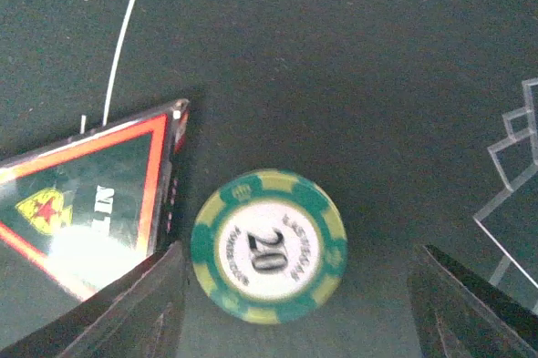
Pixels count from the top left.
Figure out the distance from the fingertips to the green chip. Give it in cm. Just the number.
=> 1.2
